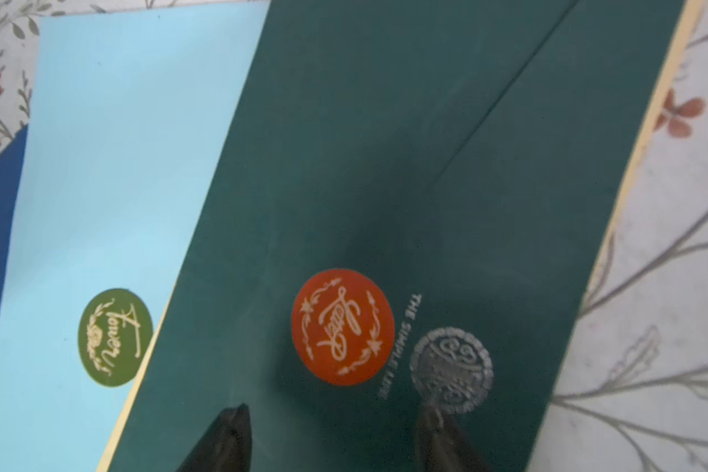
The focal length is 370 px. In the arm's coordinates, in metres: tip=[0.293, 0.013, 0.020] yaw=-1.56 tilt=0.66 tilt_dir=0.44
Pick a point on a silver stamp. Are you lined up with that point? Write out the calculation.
Silver stamp: pixel (450, 370)
Going straight down, the gripper lands at: (347, 416)
Gap right in the image ≈ 0.029 m
Gap up in the image ≈ 0.014 m
Image right, in the arm's axes = (cos(yaw), sin(yaw)) = (cos(-1.56), sin(-1.56)) = (0.011, -1.000)
Image up, in the arm's axes = (-sin(yaw), cos(yaw)) = (1.000, 0.011)
Move = gap right × image right + gap up × image up = 0.029 × (0.011, -1.000) + 0.014 × (1.000, 0.011) = (0.014, -0.029) m
Goal = tip + move = (0.293, 0.013) + (0.014, -0.029) = (0.307, -0.016) m
Distance to move = √(0.014² + (-0.029)²) = 0.032 m
Lined up (within 0.02 m)? 0.032 ≥ 0.02, so no
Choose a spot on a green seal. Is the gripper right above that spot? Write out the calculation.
Green seal: pixel (115, 336)
Going straight down, the gripper lands at: (347, 416)
Gap right in the image ≈ -0.086 m
Gap up in the image ≈ 0.016 m
Image right, in the arm's axes = (cos(yaw), sin(yaw)) = (cos(-1.56), sin(-1.56)) = (0.011, -1.000)
Image up, in the arm's axes = (-sin(yaw), cos(yaw)) = (1.000, 0.011)
Move = gap right × image right + gap up × image up = -0.086 × (0.011, -1.000) + 0.016 × (1.000, 0.011) = (0.015, 0.086) m
Goal = tip + move = (0.293, 0.013) + (0.015, 0.086) = (0.308, 0.099) m
Distance to move = √(0.015² + 0.086²) = 0.087 m
Lined up (within 0.02 m)? 0.087 ≥ 0.02, so no
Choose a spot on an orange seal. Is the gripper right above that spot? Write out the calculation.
Orange seal: pixel (342, 326)
Going straight down, the gripper lands at: (347, 416)
Gap right in the image ≈ -0.001 m
Gap up in the image ≈ 0.023 m
Image right, in the arm's axes = (cos(yaw), sin(yaw)) = (cos(-1.56), sin(-1.56)) = (0.011, -1.000)
Image up, in the arm's axes = (-sin(yaw), cos(yaw)) = (1.000, 0.011)
Move = gap right × image right + gap up × image up = -0.001 × (0.011, -1.000) + 0.023 × (1.000, 0.011) = (0.023, 0.001) m
Goal = tip + move = (0.293, 0.013) + (0.023, 0.001) = (0.316, 0.014) m
Distance to move = √(0.023² + 0.001²) = 0.023 m
Lined up (within 0.02 m)? 0.023 ≥ 0.02, so no
